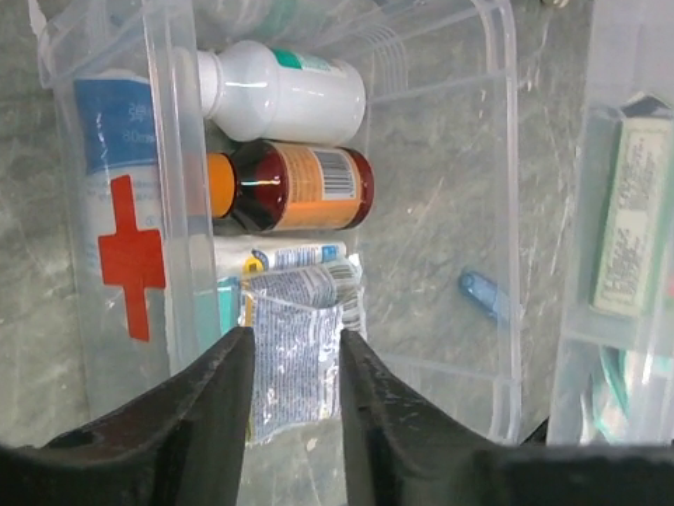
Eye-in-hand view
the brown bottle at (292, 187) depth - 0.257 m
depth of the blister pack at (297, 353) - 0.260 m
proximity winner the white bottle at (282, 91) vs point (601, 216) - point (601, 216)
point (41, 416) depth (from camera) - 0.225 m
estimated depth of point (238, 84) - 0.243 m
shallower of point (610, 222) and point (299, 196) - point (610, 222)
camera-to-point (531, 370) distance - 0.520 m
